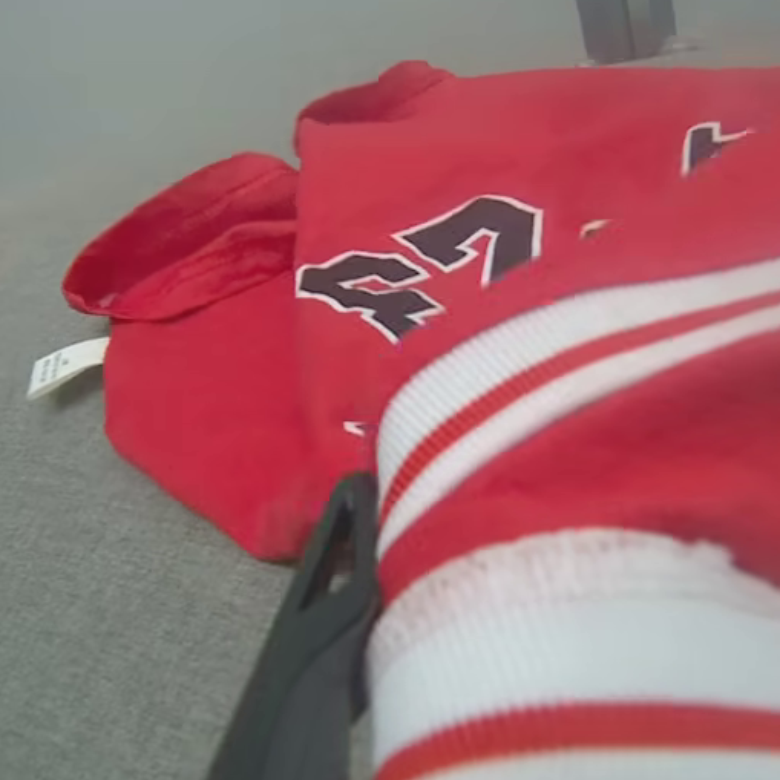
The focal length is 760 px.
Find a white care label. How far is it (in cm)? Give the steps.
Pixel: (81, 356)
Endpoints: (29, 384), (107, 341)
Span in the image = √((107 − 29)² + (384 − 341)²) = 89 px
Physical span ≈ 3.2 cm
Distance from the camera = focal length × physical span ÷ span in the image = 760 × 3.2 ÷ 89 = 27.3 cm
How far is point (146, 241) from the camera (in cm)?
28.7
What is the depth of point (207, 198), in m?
0.28
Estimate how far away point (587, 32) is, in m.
0.61
